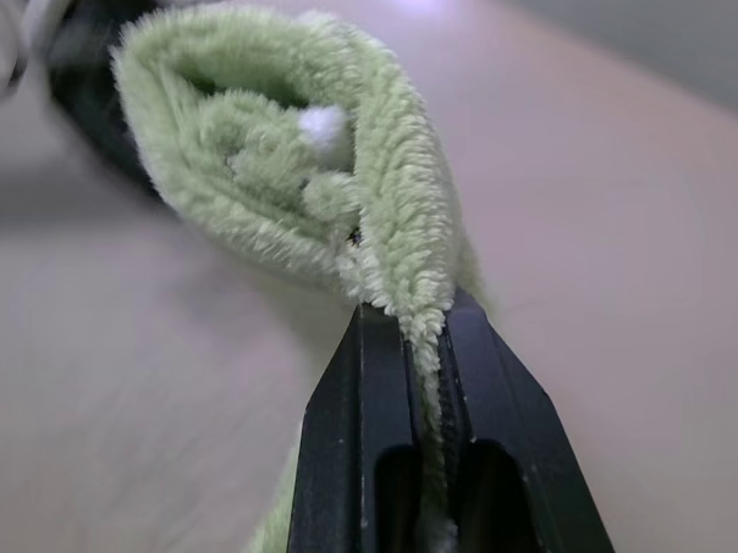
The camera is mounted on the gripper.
Query: Which is at a greater distance from the camera, the spot at pixel (144,435) or the spot at pixel (370,269)?
Result: The spot at pixel (144,435).
Query: Is the small white tuft at (321,127) less than 20 cm away from where the picture was taken?
Result: Yes.
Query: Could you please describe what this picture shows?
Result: A dark two-jawed gripper is pinching a fluffy, light green piece of fabric that loops over above a pale, blurry surface, with a dark object out of focus at the upper left.
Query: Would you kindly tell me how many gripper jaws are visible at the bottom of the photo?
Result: There are two gripper jaws.
